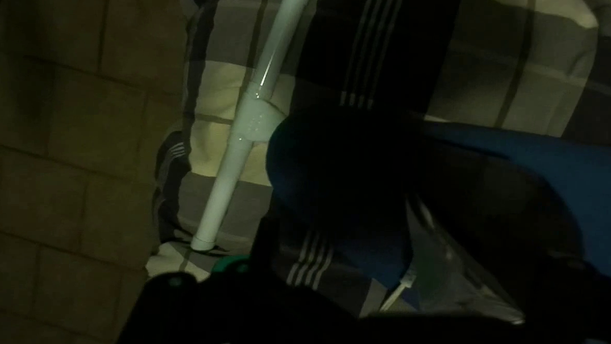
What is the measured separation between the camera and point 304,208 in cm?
44.2

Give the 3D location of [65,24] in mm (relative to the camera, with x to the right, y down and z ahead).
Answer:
(-733, -451, 1182)

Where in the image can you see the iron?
(439, 276)

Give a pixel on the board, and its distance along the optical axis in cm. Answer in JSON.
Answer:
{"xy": [610, 203], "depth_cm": 39.6}

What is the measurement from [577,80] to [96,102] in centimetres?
125.4

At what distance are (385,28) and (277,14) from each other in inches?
5.16

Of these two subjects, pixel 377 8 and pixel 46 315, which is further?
pixel 46 315

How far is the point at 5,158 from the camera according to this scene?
1.29 meters

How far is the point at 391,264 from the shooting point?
0.44 meters

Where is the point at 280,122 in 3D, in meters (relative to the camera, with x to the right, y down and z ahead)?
(-0.030, -0.059, 0.453)

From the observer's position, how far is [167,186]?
0.57 meters

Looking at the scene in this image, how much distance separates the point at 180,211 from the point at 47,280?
1160mm

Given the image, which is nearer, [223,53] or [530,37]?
[530,37]

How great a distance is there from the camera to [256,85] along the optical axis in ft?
1.50

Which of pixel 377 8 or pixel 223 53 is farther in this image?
pixel 223 53

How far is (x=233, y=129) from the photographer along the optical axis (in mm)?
475

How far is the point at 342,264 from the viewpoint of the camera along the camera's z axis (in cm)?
45.4

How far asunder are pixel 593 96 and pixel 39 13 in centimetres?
142.4

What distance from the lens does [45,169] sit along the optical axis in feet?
4.21
